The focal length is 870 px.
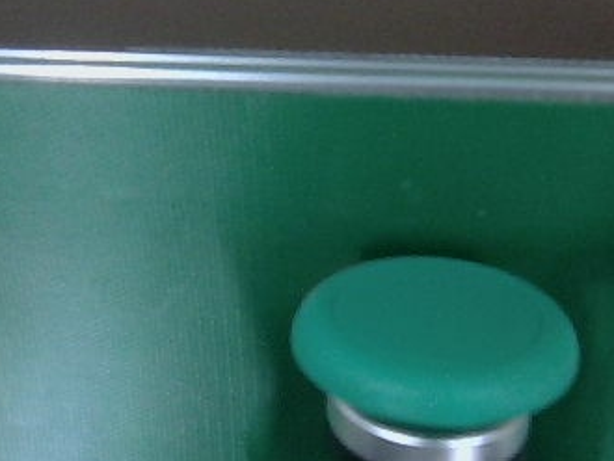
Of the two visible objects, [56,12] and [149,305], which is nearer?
[149,305]

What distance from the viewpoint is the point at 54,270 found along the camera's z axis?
14.3 cm

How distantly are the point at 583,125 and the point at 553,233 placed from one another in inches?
0.66

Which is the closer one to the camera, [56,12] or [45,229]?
[45,229]

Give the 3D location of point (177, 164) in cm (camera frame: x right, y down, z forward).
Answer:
(-2.0, -1.0, 13.4)

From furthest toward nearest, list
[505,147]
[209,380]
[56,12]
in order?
[56,12] > [209,380] > [505,147]

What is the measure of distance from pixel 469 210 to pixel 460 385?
0.03 meters

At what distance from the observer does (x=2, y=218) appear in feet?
0.46

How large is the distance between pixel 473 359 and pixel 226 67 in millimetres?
56

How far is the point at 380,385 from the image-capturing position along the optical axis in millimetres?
117

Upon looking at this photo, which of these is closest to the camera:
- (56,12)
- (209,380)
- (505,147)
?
(505,147)

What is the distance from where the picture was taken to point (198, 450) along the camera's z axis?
0.497 feet

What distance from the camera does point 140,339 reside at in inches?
5.73

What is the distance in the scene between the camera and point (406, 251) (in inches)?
5.25

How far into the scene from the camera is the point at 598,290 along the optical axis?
131 mm

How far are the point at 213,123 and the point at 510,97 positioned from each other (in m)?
0.04

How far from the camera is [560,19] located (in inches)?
7.26

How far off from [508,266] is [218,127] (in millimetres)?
49

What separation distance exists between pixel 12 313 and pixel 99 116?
1.53 inches

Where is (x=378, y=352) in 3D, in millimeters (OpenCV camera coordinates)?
(10, 17, 119)

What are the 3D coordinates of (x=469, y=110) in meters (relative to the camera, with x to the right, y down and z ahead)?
(0.023, -0.017, 0.125)

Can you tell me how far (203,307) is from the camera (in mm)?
142
